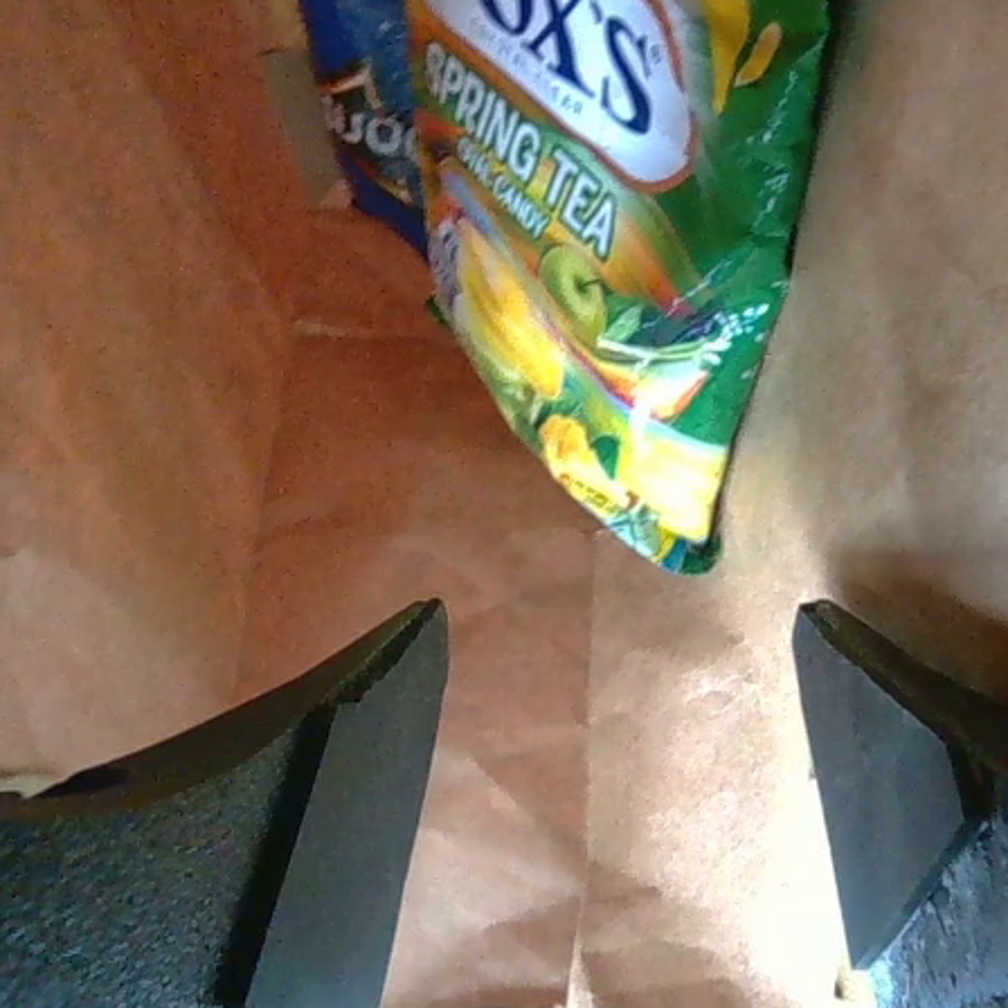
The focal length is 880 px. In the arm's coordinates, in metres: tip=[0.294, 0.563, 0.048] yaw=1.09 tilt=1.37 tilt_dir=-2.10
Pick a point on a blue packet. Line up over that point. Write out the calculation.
Blue packet: at (352, 3)
Where the gripper would land: (622, 623)
Gap right in the image ≈ -0.172 m
Gap up in the image ≈ 0.047 m
Image right, in the arm's axes = (cos(yaw), sin(yaw)) = (cos(1.09), sin(1.09)) = (0.462, 0.887)
Image up, in the arm's axes = (-sin(yaw), cos(yaw)) = (-0.887, 0.462)
Move = gap right × image right + gap up × image up = -0.172 × (0.462, 0.887) + 0.047 × (-0.887, 0.462) = (-0.121, -0.131) m
Target = tip + move = (0.294, 0.563) + (-0.121, -0.131) = (0.173, 0.432) m
Distance to move = √((-0.121)² + (-0.131)²) = 0.178 m
Lined up to begin with (within 0.02 m)? 0.178 ≥ 0.02, so no
